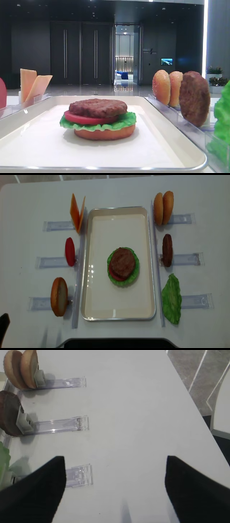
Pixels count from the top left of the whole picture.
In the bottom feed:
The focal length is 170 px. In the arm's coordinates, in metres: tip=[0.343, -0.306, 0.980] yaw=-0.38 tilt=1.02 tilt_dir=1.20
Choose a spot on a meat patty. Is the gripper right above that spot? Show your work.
Meat patty: at (9, 417)
Going straight down, the gripper lands at: (115, 519)
Error right in the picture ~ -0.173 m
Error up in the picture ~ 0.138 m
Picture right, in the arm's axes = (cos(yaw), sin(yaw)) = (cos(-0.38), sin(-0.38)) = (0.929, -0.371)
Picture up, in the arm's axes = (-sin(yaw), cos(yaw)) = (0.371, 0.929)
Move = error right * picture right + error up * picture up = -0.173 * (0.929, -0.371) + 0.138 * (0.371, 0.929) = (-0.110, 0.192) m
Goal = tip + move = (0.343, -0.306) + (-0.110, 0.192) = (0.233, -0.114) m
Length of the move = sqrt((-0.110)**2 + 0.192**2) = 0.221 m
Lined up (within 0.02 m)? 0.221 >= 0.02, so no
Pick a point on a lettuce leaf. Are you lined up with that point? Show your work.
Lettuce leaf: at (3, 458)
Going straight down, the gripper lands at: (115, 519)
Error right in the picture ~ -0.162 m
Error up in the picture ~ 0.068 m
Picture right, in the arm's axes = (cos(yaw), sin(yaw)) = (cos(-0.38), sin(-0.38)) = (0.929, -0.371)
Picture up, in the arm's axes = (-sin(yaw), cos(yaw)) = (0.371, 0.929)
Move = error right * picture right + error up * picture up = -0.162 * (0.929, -0.371) + 0.068 * (0.371, 0.929) = (-0.125, 0.123) m
Goal = tip + move = (0.343, -0.306) + (-0.125, 0.123) = (0.218, -0.183) m
Length of the move = sqrt((-0.125)**2 + 0.123**2) = 0.175 m
Lined up (within 0.02 m)? 0.175 >= 0.02, so no
